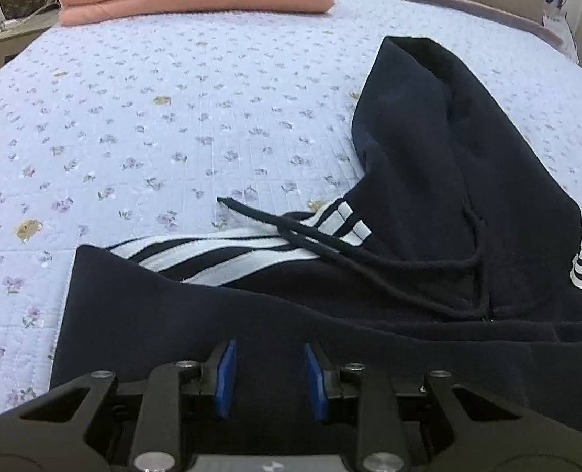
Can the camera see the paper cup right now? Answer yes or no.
no
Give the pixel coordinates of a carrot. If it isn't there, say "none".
none
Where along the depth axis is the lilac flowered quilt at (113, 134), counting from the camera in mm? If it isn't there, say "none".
344mm
